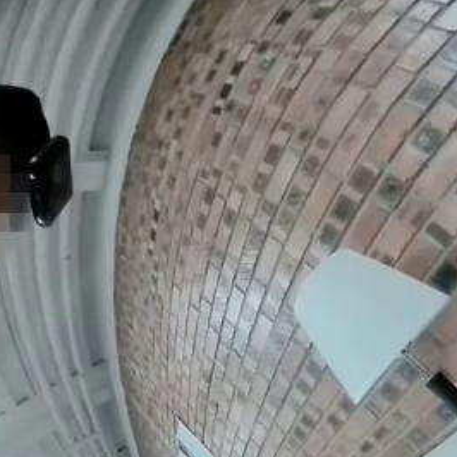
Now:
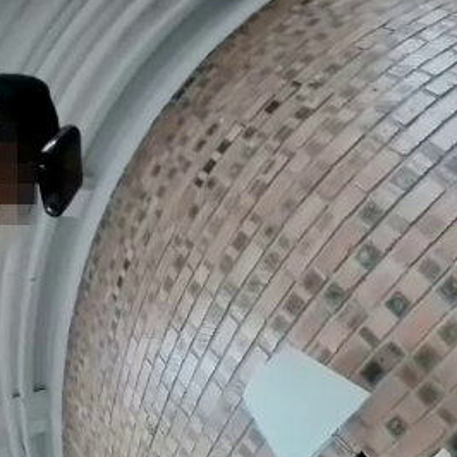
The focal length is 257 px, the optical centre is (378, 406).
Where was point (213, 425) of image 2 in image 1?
[268, 361]
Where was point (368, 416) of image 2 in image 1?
[442, 333]
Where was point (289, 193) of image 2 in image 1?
[321, 90]
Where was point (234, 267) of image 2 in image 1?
[269, 183]
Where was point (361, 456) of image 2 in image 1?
[439, 376]
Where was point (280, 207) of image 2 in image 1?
[313, 106]
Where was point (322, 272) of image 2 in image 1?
[373, 165]
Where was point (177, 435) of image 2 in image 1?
[233, 378]
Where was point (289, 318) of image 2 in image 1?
[339, 225]
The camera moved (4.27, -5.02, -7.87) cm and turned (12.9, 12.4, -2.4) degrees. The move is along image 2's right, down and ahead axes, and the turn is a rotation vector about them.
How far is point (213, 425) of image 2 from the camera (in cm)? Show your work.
In image 1: (268, 361)
Lens distortion: too large to triangulate
Estimated depth ≈ 70.9 cm
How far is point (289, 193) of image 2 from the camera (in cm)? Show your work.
In image 1: (321, 90)
Lens distortion: too large to triangulate
Estimated depth ≈ 49.8 cm
